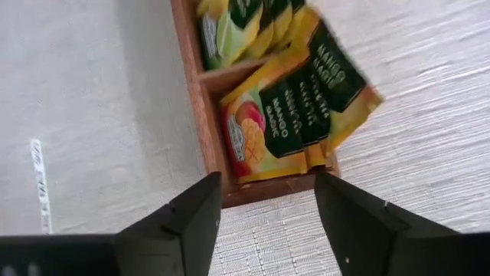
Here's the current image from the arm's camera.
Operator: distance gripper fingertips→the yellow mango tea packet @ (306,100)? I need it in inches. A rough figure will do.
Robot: 2 in
